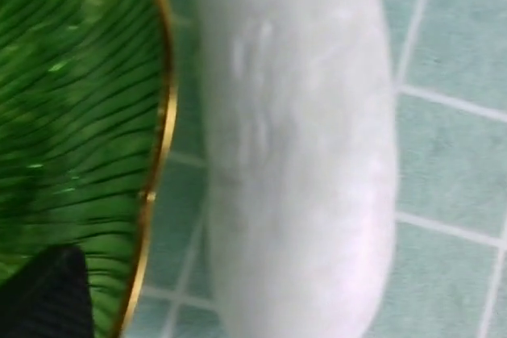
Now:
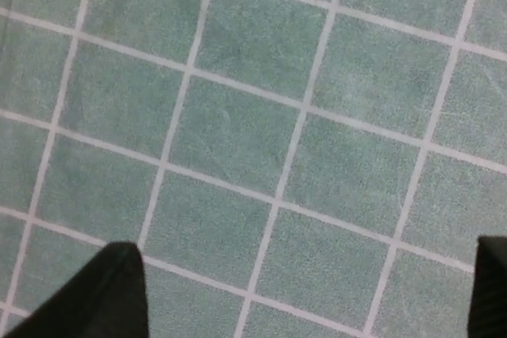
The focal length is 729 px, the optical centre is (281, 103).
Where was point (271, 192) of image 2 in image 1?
out of view
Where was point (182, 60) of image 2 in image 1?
out of view
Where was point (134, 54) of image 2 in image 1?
out of view
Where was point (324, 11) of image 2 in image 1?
out of view
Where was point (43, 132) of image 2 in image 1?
out of view
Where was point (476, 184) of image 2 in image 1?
out of view
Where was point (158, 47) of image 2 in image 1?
out of view
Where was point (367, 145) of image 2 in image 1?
out of view
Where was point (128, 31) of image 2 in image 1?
out of view
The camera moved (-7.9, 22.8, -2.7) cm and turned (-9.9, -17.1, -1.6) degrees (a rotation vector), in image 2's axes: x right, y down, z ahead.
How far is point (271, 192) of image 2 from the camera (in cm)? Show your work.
Same point in image 1: out of view, so can't triangulate
Depth ~ 28.6 cm
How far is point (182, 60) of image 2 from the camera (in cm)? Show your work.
Same point in image 1: out of view, so can't triangulate
Depth ~ 28.7 cm
